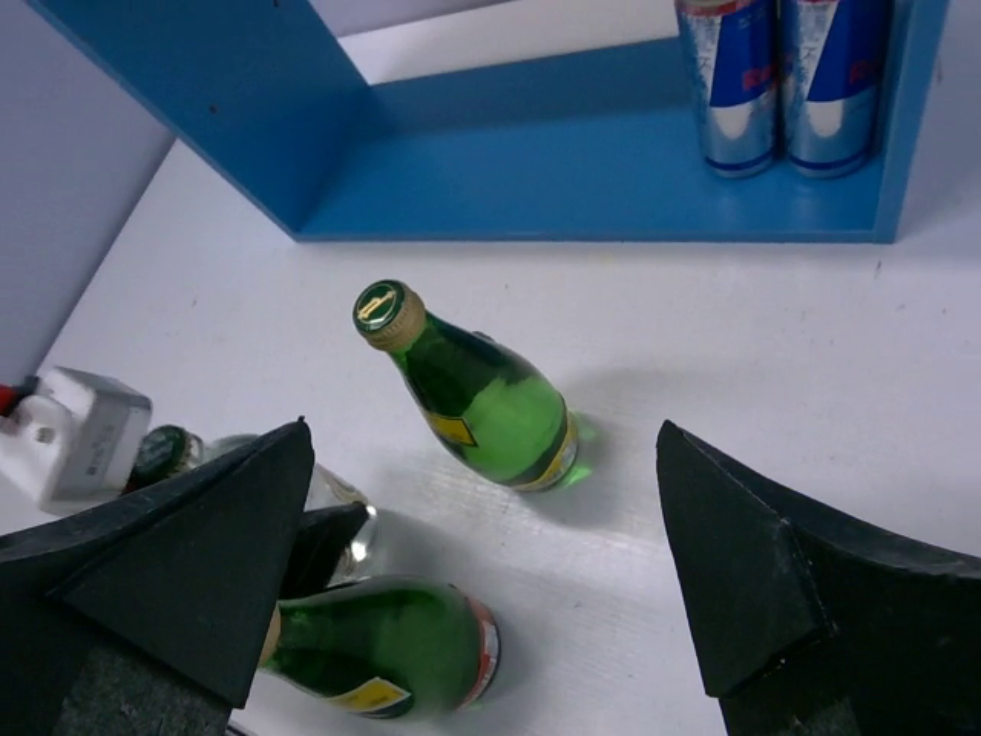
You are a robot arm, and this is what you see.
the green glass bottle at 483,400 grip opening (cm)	5.3
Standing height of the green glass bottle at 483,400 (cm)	18.2
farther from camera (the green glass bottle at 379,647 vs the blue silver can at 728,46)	blue silver can
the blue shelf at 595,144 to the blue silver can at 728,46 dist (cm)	16.7
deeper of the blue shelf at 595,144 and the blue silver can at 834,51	blue shelf
